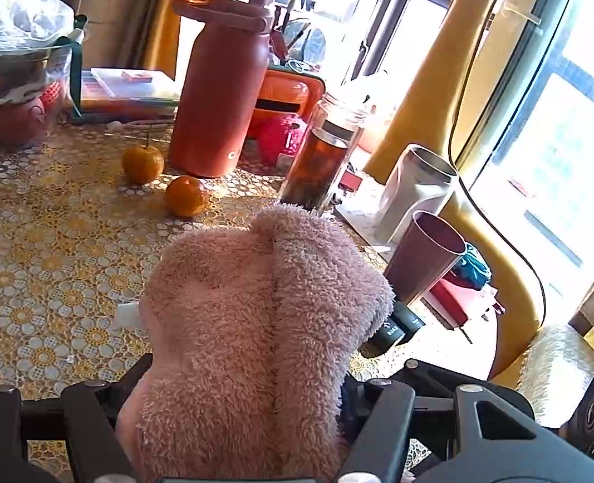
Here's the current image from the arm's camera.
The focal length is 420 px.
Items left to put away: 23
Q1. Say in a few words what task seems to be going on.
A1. Handling a fluffy pink cloth

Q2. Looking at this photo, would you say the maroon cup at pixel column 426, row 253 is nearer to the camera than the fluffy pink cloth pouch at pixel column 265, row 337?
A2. No

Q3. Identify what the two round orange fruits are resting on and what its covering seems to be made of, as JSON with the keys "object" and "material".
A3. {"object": "table", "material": "plastic or lace-like fabric"}

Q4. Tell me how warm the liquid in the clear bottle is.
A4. I can't tell the liquid's temperature from a photo.

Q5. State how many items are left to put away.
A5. There are 23 items left to put away.

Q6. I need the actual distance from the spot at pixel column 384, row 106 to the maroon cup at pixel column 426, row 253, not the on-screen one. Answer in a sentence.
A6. The direct distance between the spot at pixel column 384, row 106 and the maroon cup at pixel column 426, row 253 works out to 101.1in.

